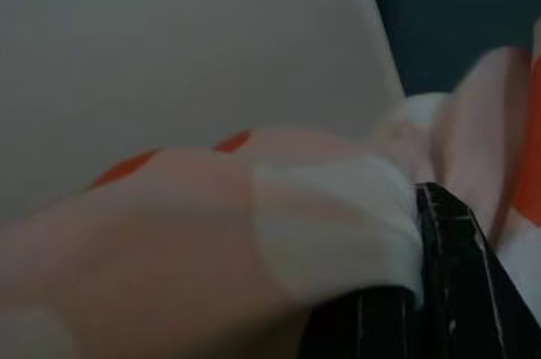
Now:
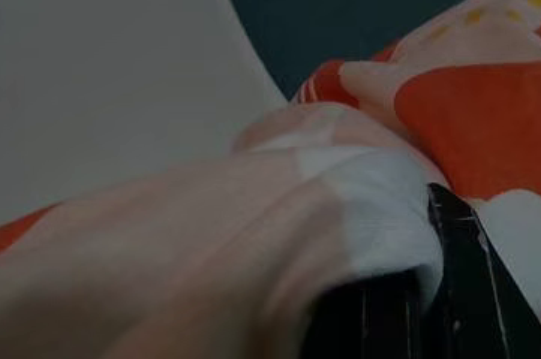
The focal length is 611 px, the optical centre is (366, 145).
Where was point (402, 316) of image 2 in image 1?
on the gripper
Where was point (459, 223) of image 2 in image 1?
on the gripper
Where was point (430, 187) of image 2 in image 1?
on the gripper
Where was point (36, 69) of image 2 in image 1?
[201, 126]
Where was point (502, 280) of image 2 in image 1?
on the gripper
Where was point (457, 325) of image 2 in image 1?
on the gripper
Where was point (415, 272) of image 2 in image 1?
on the gripper
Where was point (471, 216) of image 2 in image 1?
on the gripper
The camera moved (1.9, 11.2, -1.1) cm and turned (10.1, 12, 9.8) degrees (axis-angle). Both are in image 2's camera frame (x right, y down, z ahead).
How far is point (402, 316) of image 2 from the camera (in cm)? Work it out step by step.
Match in image 1: it moves with the camera, so can't triangulate
Depth by eye ≈ 7.0 cm
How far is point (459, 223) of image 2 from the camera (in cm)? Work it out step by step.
Match in image 1: it moves with the camera, so can't triangulate
Depth by eye ≈ 8.3 cm
